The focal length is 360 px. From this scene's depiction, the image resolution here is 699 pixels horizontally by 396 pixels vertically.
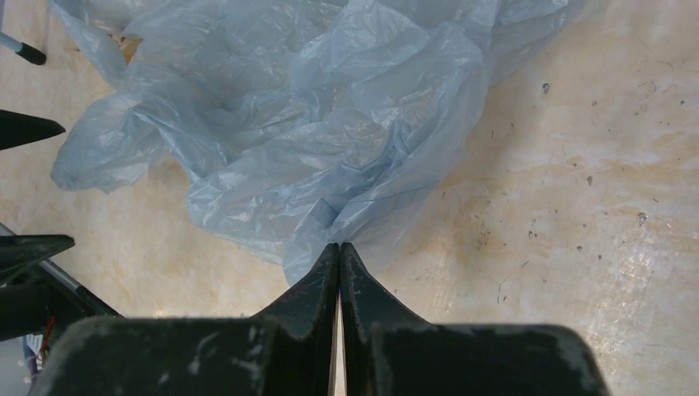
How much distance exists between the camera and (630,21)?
18.2 cm

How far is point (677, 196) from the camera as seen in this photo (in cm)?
17.4

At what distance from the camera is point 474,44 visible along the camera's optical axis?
177mm

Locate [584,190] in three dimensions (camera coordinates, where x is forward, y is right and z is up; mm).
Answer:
(191, 127, 5)

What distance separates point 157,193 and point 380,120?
27.0cm

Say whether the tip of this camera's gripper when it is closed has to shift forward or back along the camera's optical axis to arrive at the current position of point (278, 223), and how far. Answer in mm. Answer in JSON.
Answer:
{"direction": "forward", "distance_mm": 61}

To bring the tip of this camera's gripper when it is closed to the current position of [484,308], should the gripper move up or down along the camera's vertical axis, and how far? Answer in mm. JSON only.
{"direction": "down", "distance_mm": 45}

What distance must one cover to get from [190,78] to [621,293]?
1.042 ft

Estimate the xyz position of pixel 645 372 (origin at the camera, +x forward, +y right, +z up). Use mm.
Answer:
(179, 151, -88)

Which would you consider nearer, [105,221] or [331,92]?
[331,92]

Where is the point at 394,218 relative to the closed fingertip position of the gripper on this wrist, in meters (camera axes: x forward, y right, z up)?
(0.039, 0.027, 0.011)

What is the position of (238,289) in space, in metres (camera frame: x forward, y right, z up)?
(0.308, -0.096, -0.078)

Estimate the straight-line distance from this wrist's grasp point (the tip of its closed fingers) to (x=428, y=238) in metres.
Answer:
0.099

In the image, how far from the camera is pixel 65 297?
0.422m

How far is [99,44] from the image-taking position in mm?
296

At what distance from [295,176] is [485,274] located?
0.129m

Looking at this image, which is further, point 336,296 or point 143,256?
point 143,256

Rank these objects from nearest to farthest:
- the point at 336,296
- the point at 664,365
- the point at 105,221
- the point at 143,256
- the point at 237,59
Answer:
the point at 336,296, the point at 664,365, the point at 237,59, the point at 143,256, the point at 105,221

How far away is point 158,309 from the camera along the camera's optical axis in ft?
1.178

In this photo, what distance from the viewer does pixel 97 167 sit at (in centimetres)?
25.5

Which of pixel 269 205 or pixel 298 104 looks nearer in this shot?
pixel 269 205

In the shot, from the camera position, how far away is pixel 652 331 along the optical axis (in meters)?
0.178

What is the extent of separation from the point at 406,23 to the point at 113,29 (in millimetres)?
281

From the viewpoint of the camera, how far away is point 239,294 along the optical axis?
308 millimetres

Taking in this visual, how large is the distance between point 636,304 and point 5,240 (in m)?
0.346

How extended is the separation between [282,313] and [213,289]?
27.4 cm

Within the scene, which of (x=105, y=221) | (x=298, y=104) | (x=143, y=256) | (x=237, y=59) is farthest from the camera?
(x=105, y=221)
